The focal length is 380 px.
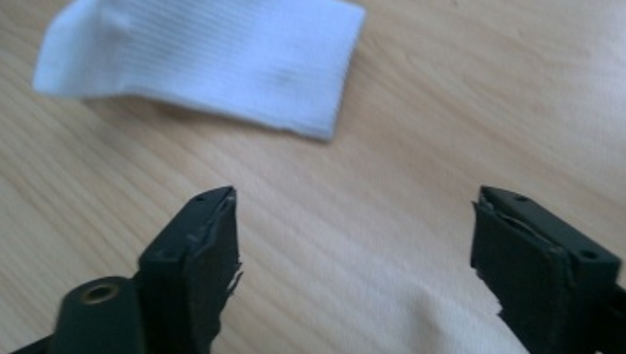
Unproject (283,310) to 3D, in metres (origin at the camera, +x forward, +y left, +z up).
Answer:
(0.147, 0.012, -0.052)

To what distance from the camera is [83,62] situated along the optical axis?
0.165 meters

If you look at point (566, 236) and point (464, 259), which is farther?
point (464, 259)

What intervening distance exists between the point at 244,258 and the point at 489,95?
0.140 metres

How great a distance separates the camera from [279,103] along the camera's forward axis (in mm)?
190

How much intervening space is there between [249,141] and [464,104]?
10.6 centimetres

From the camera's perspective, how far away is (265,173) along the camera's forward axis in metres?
0.179

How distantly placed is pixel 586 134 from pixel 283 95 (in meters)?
0.142

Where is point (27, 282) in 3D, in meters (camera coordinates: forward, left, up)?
(0.165, 0.122, -0.046)

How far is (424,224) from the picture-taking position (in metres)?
0.158

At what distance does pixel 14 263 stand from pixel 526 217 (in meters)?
0.201

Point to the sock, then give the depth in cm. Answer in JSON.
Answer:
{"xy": [203, 50], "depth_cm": 19.4}

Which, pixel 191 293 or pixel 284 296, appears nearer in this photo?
pixel 191 293

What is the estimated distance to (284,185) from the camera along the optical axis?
17.4 cm

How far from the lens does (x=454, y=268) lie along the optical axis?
5.83 inches

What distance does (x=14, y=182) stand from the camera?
192 mm

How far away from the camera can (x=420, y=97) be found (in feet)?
0.627

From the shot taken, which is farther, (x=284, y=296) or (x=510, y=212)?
(x=284, y=296)
